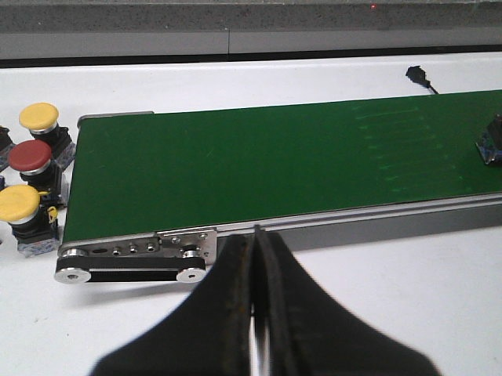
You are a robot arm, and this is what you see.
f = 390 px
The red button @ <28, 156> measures 1.5 inches across.
